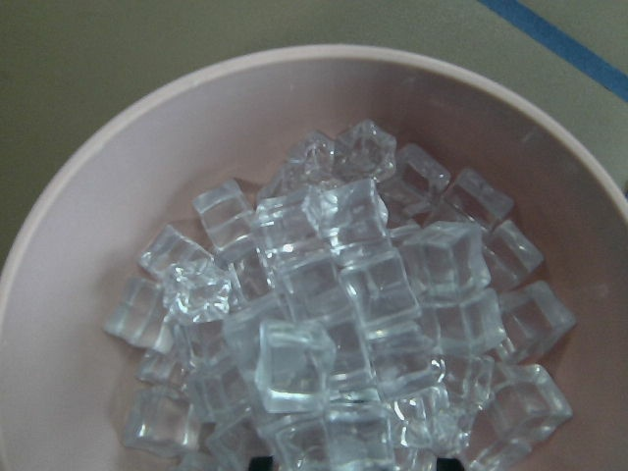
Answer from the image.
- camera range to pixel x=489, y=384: 17.3cm
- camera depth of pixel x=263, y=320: 16.7cm
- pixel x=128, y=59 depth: 21.4cm
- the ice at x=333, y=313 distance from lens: 16.6cm
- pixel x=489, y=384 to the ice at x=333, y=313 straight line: 6.6cm
